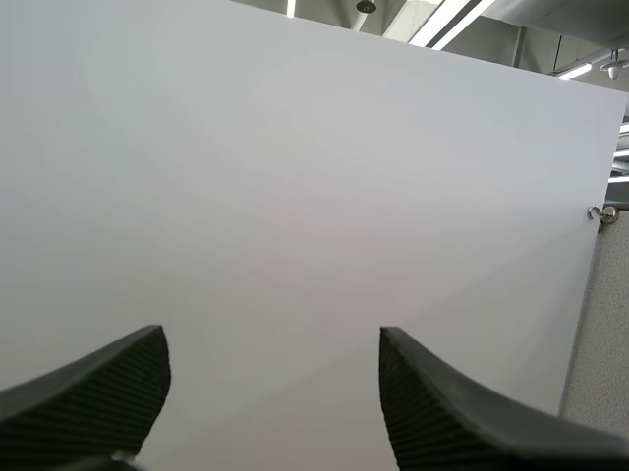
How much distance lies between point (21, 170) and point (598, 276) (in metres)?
0.70

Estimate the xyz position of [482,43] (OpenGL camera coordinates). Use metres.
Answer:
(1.596, 1.898, -3.648)

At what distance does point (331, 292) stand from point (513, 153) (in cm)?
28.4

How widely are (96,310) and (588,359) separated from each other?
60.3 cm

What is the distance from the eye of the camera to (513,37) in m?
3.67

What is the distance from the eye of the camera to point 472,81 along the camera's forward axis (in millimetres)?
457

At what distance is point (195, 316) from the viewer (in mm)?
443

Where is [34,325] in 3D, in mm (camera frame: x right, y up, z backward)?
(-317, -97, -423)

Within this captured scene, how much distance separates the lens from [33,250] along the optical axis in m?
0.41

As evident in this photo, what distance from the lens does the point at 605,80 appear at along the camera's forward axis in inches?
118.64

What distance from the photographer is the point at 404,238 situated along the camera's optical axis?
465 millimetres

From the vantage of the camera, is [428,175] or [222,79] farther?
[428,175]

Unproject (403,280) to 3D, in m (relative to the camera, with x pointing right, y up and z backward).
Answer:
(0.106, -0.050, -0.469)

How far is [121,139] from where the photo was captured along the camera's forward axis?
41.5cm

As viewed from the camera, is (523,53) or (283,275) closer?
(283,275)

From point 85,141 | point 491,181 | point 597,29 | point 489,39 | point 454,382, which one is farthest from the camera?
point 489,39

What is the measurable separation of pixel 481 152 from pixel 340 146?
0.17 meters

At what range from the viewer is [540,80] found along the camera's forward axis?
18.34 inches

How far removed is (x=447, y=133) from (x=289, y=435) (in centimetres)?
41.8

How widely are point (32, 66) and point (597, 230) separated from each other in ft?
2.27

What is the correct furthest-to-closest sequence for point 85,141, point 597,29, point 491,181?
point 597,29
point 491,181
point 85,141

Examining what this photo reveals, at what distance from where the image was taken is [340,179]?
0.45 m

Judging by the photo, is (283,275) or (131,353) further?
(283,275)
